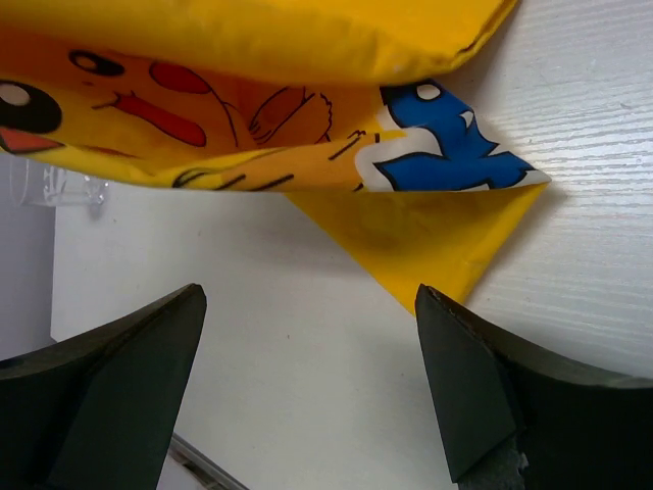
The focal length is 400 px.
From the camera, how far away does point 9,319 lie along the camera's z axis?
2.202 feet

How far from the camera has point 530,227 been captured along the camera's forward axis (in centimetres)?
18.7

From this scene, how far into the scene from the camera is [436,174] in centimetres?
15.8

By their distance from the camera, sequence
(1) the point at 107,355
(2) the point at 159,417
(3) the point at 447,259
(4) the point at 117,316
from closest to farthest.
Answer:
(1) the point at 107,355, (2) the point at 159,417, (3) the point at 447,259, (4) the point at 117,316

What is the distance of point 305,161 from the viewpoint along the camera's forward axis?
0.15 metres

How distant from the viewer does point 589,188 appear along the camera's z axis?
172mm

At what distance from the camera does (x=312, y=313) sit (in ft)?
0.91

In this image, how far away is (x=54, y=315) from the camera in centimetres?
66.9

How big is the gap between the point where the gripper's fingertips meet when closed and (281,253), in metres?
0.15

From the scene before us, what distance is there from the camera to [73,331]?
1.977 ft

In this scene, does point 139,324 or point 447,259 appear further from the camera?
point 447,259

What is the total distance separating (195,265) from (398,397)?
23.2 cm

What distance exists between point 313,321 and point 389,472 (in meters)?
0.10

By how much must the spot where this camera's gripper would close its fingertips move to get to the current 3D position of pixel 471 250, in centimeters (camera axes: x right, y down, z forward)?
(7.9, -1.7, 5.2)

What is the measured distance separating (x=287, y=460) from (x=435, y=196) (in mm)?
219

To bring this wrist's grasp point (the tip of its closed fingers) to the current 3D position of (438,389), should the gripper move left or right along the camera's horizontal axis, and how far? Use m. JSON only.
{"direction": "right", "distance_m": 0.041}

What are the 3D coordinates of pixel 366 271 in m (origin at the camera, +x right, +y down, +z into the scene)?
(0.025, 0.012, 0.249)

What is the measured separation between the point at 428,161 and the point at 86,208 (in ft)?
1.87

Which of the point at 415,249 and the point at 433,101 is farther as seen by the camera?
the point at 415,249

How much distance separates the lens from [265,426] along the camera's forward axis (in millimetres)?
310

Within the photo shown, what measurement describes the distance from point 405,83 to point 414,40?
2.3 cm

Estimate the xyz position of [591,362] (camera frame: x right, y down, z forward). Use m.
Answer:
(0.114, 0.048, 0.171)

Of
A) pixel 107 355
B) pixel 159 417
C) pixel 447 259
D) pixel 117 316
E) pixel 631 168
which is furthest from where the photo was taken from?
pixel 117 316

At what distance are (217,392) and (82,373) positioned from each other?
0.981 ft

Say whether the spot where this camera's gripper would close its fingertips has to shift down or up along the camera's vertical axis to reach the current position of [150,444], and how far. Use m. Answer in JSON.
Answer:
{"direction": "down", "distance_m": 0.035}

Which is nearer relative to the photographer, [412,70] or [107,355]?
[107,355]

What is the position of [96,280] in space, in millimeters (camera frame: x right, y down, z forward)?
(-316, 40, 544)
